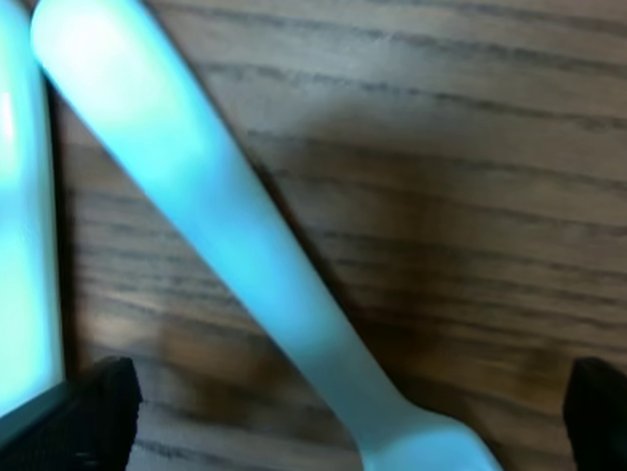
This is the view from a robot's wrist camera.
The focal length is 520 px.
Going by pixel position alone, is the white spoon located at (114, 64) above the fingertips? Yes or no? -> Yes.
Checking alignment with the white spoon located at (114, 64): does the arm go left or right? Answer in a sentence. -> Compared with the jaws, the white spoon located at (114, 64) is off to the left.
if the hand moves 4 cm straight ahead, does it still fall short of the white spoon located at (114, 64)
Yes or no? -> No.
